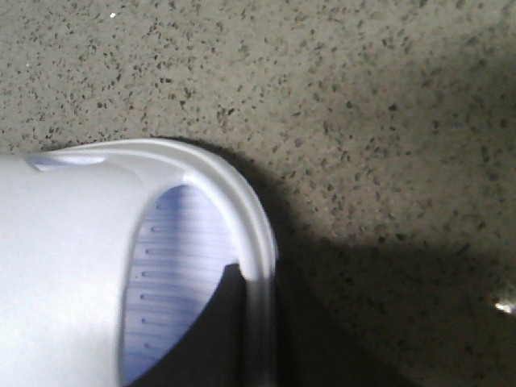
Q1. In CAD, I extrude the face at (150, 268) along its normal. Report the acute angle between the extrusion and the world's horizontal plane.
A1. About 69 deg.

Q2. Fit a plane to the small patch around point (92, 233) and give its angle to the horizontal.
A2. About 19 deg.

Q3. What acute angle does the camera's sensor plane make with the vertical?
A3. About 65 deg.

